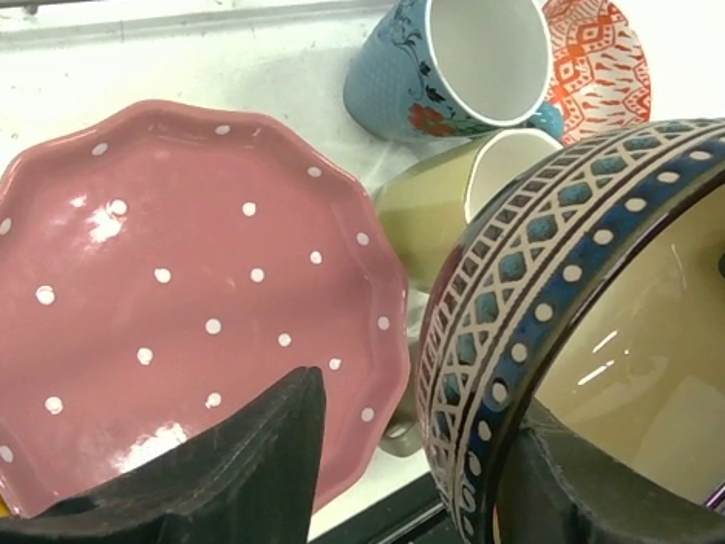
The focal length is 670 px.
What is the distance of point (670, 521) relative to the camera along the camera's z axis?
6.5 centimetres

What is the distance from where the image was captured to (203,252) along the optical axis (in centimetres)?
30.6

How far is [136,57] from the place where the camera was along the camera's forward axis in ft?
1.135

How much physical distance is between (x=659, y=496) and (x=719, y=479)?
0.118m

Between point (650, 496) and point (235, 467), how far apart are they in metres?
0.053

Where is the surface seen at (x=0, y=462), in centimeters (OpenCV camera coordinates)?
(-13.3, 7.1, 25.7)

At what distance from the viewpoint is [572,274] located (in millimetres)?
99

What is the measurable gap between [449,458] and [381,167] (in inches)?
12.22

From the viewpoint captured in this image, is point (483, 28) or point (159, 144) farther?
point (483, 28)

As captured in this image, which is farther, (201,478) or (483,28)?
(483,28)

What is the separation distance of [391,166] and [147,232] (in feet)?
0.559

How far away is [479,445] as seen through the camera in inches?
4.21

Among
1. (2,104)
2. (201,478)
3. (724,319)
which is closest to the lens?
(201,478)

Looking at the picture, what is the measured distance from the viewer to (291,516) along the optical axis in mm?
105

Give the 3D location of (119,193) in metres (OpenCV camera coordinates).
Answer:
(-0.100, -0.032, 0.290)

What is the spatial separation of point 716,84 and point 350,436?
1.645 ft

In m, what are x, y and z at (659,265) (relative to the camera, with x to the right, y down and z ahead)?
(0.077, -0.002, 0.166)

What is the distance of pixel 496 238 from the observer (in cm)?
11.8

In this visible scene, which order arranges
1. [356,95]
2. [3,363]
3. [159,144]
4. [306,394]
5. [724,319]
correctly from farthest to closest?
1. [356,95]
2. [159,144]
3. [3,363]
4. [724,319]
5. [306,394]

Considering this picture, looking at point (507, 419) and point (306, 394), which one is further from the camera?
point (306, 394)

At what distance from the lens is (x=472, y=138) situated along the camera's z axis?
344mm

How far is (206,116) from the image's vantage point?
295mm
